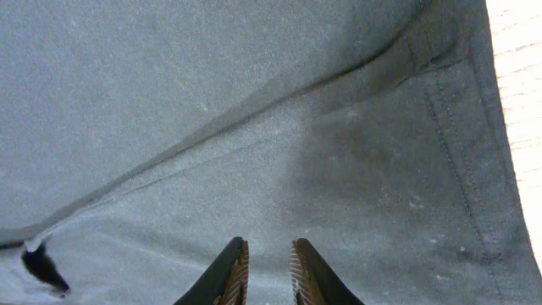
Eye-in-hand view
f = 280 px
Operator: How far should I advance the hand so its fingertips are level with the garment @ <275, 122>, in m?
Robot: 0.076 m.
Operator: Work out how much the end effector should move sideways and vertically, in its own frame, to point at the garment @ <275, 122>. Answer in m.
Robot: Right 0.004 m, then up 0.022 m.
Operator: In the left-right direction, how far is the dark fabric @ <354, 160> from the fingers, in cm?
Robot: Right 4.7 cm.
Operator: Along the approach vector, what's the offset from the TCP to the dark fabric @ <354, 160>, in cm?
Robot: 6.3 cm.
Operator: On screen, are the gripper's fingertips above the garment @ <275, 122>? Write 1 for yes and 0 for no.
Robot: 0.
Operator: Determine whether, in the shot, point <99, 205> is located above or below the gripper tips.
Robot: Above.
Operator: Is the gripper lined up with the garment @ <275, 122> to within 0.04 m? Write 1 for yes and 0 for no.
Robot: 1
